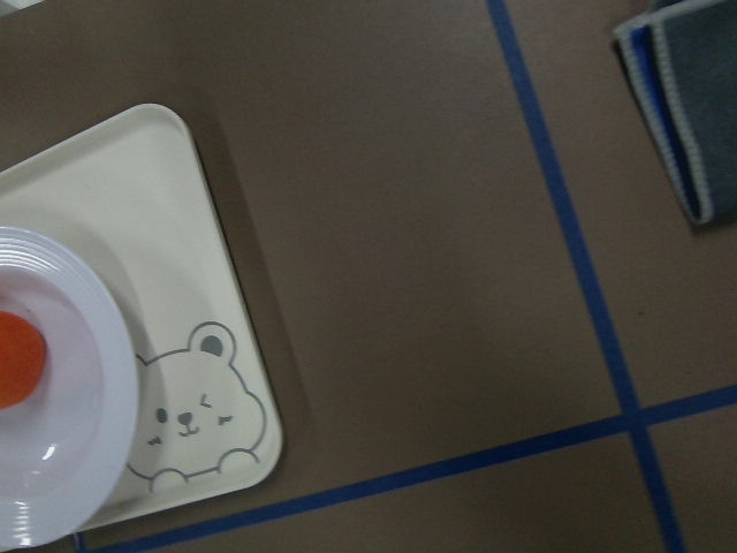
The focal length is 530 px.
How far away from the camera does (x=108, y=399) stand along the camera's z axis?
1.249 ft

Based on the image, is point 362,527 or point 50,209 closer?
point 362,527

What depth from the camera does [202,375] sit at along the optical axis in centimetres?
36.4

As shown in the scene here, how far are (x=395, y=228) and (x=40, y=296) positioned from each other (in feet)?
0.89

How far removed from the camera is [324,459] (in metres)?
0.35

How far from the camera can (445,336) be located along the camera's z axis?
0.33 m

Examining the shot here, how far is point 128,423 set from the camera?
1.236 feet

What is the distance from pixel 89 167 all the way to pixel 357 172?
0.657ft

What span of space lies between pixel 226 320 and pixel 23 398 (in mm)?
171

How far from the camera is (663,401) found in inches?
11.77

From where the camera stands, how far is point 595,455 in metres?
0.31

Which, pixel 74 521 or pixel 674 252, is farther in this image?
pixel 74 521

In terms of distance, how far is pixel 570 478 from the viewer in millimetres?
311

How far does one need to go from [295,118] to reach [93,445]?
27.4cm

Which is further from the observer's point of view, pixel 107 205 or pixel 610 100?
pixel 107 205

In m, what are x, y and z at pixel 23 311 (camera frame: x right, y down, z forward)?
(-0.260, 0.028, 0.399)

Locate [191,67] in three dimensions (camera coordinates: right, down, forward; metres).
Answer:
(-0.122, -0.142, 0.365)

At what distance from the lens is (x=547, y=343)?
0.31 metres

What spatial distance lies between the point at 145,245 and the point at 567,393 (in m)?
0.29

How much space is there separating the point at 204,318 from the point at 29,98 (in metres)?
0.22

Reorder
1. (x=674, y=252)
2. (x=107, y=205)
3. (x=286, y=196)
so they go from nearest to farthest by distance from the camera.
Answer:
(x=674, y=252) → (x=286, y=196) → (x=107, y=205)

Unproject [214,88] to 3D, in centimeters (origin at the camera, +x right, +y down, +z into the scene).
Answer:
(-10.5, -12.7, 36.1)

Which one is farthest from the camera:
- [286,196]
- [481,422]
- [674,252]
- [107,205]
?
[107,205]
